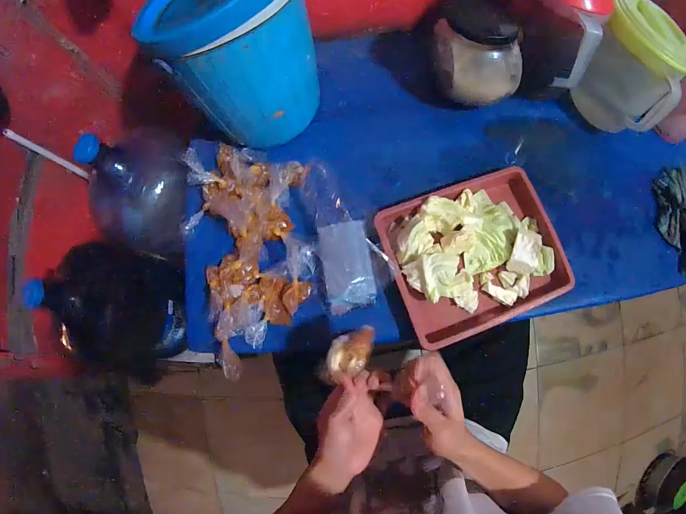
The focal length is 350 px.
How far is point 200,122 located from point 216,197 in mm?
219

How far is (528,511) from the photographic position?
0.310 meters

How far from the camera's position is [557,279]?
442 mm

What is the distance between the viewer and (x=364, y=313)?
1.568 feet

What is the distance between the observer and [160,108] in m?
0.658

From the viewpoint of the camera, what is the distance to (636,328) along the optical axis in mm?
874

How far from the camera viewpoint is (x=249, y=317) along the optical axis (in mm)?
490

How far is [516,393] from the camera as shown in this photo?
0.557 m

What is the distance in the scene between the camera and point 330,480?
1.070 ft

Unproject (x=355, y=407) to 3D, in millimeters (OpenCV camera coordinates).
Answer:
(14, 164, 352)

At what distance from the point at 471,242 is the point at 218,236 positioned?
0.383m

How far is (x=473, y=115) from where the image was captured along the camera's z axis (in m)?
0.545

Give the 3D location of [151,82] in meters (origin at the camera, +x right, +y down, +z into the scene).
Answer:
(-0.450, -0.419, 0.650)

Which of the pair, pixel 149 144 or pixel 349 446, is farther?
pixel 149 144

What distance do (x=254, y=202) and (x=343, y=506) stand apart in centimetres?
43.3

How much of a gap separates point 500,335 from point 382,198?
0.335 meters

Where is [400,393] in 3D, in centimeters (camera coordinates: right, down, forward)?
(5.9, 14.1, 33.5)

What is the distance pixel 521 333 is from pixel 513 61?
477 millimetres

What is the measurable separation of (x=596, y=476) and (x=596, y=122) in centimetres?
128.1
